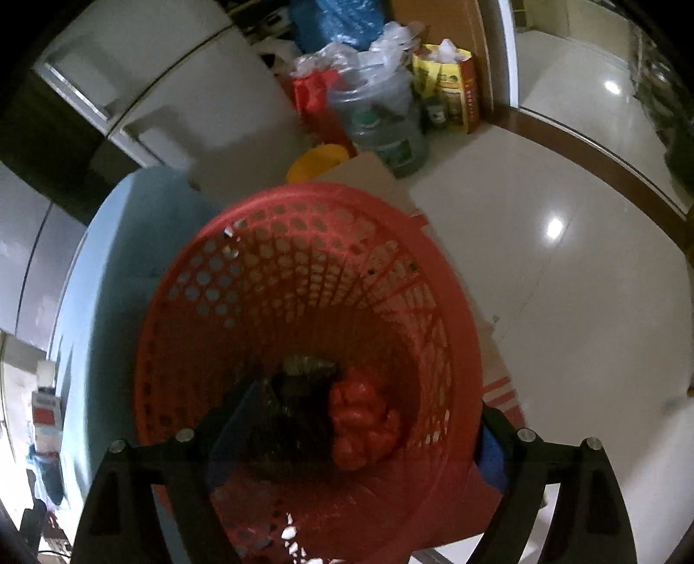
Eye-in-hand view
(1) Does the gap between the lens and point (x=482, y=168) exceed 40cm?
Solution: yes
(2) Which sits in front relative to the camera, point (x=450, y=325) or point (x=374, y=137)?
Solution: point (x=450, y=325)
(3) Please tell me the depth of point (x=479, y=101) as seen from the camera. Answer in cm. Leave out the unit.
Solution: 73.2
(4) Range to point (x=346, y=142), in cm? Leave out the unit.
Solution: 82.6
